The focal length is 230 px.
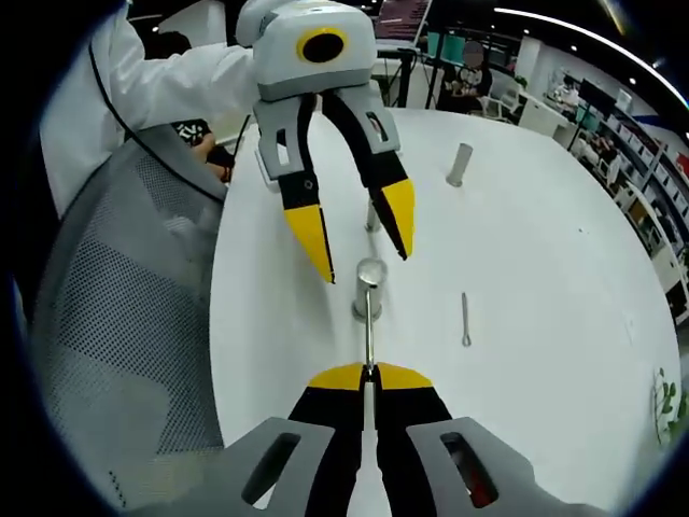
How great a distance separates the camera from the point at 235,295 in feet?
0.644

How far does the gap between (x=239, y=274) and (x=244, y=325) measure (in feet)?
0.186

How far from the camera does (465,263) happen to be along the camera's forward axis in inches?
8.87

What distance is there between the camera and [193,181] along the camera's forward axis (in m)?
0.232

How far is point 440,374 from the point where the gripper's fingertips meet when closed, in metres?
0.078

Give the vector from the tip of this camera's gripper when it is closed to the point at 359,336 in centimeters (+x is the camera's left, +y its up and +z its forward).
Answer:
(0.3, 0.3, 5.5)

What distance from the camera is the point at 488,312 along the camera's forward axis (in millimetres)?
193

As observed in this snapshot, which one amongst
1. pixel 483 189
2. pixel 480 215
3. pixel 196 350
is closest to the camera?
pixel 196 350

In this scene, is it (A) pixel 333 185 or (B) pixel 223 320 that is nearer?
(B) pixel 223 320

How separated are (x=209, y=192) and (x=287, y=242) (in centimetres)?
15.9

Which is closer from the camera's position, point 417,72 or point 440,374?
point 440,374

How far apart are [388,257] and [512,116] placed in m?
3.501

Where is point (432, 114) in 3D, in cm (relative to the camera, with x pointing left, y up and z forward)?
(-19.6, 39.6, 49.0)

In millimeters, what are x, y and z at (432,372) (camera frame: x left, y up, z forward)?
(-60, -87, 164)

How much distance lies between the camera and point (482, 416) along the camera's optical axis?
5.47 inches

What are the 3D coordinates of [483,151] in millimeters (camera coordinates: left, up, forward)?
(-265, 239, 389)

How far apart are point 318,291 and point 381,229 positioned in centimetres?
9.7

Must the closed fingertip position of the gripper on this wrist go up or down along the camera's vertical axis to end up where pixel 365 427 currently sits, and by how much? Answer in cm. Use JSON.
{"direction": "down", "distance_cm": 5.8}

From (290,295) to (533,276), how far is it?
275mm

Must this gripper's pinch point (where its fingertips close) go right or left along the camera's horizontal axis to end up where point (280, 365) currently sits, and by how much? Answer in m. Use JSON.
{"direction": "left", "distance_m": 0.067}

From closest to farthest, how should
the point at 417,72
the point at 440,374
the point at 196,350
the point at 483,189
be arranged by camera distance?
the point at 440,374 < the point at 196,350 < the point at 483,189 < the point at 417,72

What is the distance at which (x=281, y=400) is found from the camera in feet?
0.485

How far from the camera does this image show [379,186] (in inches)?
5.26

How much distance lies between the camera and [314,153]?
338 millimetres

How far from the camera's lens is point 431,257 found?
0.227 meters

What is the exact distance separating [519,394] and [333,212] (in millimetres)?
276
